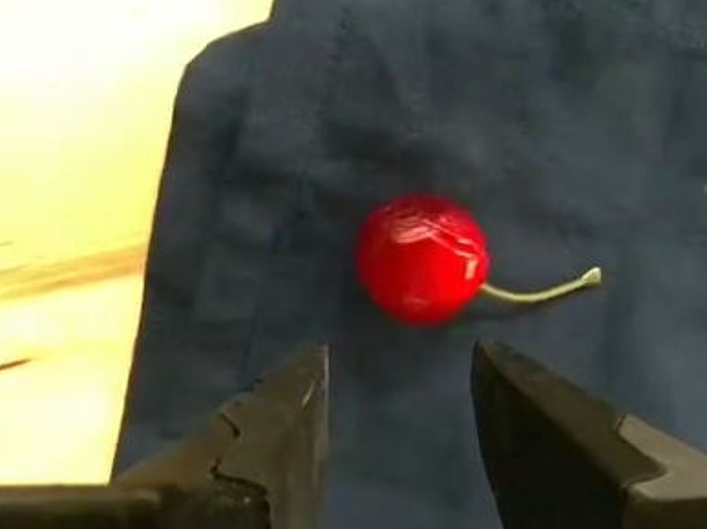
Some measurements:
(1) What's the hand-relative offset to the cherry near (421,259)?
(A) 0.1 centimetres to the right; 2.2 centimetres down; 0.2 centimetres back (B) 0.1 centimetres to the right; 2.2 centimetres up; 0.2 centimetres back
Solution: (B)
